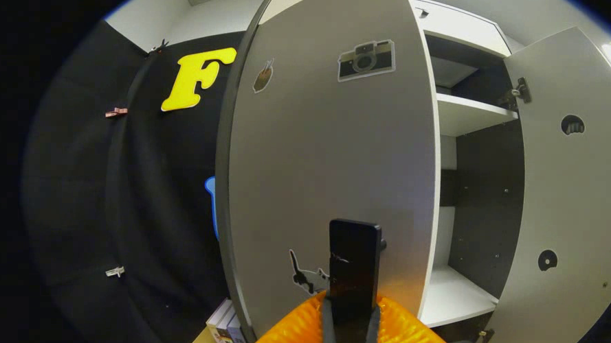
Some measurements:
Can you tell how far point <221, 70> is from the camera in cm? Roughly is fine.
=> Estimated at 20 cm.
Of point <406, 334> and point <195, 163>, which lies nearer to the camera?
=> Point <406, 334>.
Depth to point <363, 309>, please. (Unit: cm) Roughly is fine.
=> The camera is 10 cm from point <363, 309>.
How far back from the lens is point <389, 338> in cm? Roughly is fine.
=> Estimated at 6 cm.
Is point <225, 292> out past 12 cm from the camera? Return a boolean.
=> true
